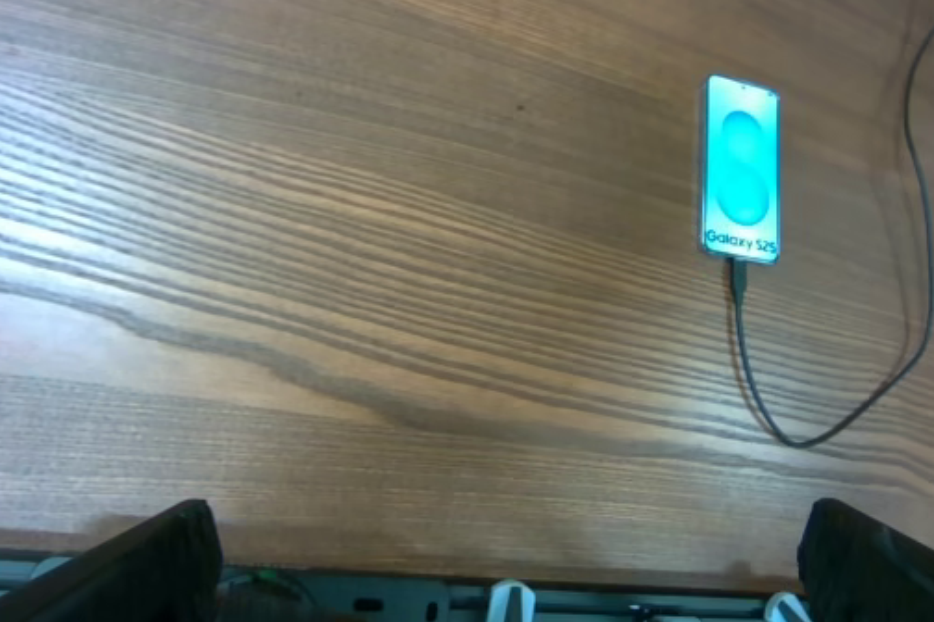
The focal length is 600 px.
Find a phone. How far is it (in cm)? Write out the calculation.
Location: (742, 104)
Edges: (740, 82), (740, 258)
Apparent span = 258 - 82 = 176 px
Physical span ≈ 14.3 cm
Distance from the camera = focal length · physical span / apparent span = 600 · 14.3 / 176 = 48.8 cm
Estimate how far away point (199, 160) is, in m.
0.342
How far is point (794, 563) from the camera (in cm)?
44.4
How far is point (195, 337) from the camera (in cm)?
33.0
